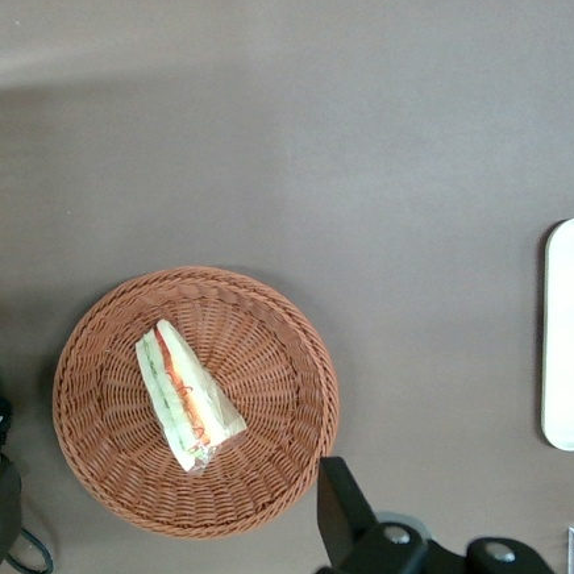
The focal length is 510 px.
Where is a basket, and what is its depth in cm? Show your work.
Position in the image: (253, 340)
Opposite edges: (54, 402), (337, 402)
Apparent span = 337 - 54 = 283 px
True span ≈ 28.9 cm
Depth = focal length * true span / apparent span = 510 * 28.9 / 283 = 52.1 cm
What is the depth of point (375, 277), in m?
0.555
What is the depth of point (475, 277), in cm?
55.5
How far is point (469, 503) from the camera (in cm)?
60.0
